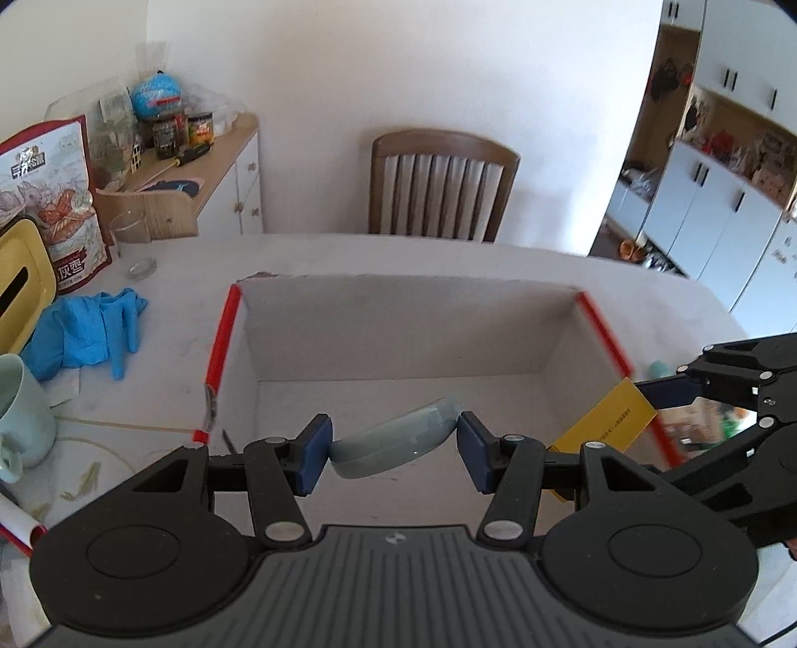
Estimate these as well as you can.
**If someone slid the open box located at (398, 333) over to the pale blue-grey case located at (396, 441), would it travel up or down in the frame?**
down

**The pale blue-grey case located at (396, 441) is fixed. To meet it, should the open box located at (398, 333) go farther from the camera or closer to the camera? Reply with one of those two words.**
closer

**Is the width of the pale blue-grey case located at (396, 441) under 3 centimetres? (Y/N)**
Y

